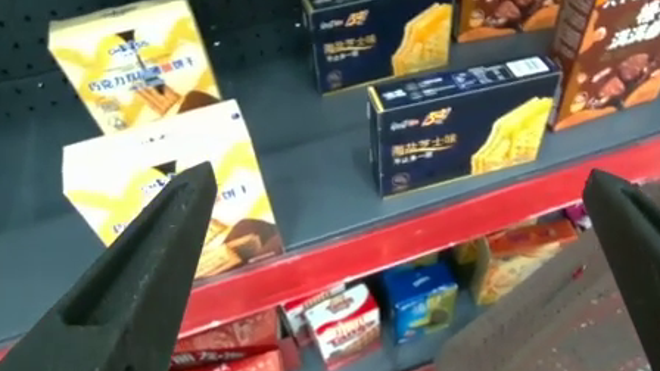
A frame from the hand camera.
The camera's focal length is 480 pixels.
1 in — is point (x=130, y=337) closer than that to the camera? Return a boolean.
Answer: False
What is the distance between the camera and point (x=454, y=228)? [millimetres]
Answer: About 445 mm from the camera.
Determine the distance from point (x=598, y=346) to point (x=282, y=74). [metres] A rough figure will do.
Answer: That's roughly 0.47 m.
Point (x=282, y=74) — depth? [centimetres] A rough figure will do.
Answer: I'd estimate 58 cm.
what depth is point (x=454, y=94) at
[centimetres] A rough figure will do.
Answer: 38 cm or so.
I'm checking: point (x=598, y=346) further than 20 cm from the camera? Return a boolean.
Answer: True
